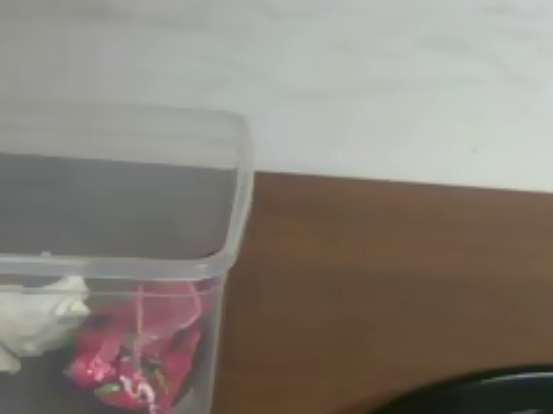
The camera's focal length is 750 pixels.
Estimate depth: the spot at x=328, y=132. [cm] Depth: 61.2 centimeters.
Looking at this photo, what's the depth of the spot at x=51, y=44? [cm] Roughly 59.1 centimeters.
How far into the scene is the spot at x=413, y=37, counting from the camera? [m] The spot at x=413, y=37 sits about 0.577 meters away.
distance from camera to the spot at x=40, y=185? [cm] 47.7 centimeters, roughly.
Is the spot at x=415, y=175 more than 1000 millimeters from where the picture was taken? No.
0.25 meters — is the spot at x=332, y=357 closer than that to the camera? No.
